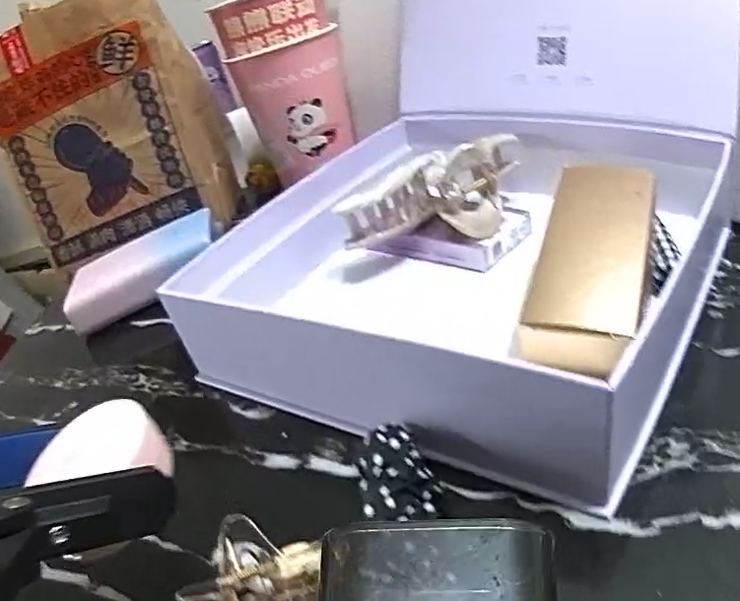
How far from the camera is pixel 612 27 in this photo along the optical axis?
31.7 centimetres

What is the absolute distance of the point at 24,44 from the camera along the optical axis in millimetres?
378

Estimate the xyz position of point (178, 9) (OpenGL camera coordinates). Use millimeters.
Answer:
(-250, 393, -705)

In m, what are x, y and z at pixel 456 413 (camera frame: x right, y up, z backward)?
(0.030, -0.039, -0.205)

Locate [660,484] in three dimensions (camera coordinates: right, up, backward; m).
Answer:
(0.104, -0.062, -0.191)

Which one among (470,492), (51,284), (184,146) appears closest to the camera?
(470,492)

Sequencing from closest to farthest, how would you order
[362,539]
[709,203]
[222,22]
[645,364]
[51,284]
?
[362,539] → [645,364] → [709,203] → [222,22] → [51,284]

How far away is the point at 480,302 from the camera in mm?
304

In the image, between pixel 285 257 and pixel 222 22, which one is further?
pixel 222 22

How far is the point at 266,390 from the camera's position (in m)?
0.280

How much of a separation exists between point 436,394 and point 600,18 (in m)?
0.262

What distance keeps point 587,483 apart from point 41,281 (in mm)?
1145

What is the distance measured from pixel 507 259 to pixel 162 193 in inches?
10.84

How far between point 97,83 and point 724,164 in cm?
41.3

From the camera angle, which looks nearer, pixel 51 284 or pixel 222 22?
pixel 222 22

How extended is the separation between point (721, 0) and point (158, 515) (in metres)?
0.362

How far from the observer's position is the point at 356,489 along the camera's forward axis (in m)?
0.227

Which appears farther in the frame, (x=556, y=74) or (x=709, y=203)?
(x=556, y=74)

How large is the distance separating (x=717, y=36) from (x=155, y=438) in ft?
1.101

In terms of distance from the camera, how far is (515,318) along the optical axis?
0.286 meters

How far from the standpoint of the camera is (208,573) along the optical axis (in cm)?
21.2

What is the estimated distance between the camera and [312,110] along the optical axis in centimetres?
43.6

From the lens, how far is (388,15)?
41.7cm
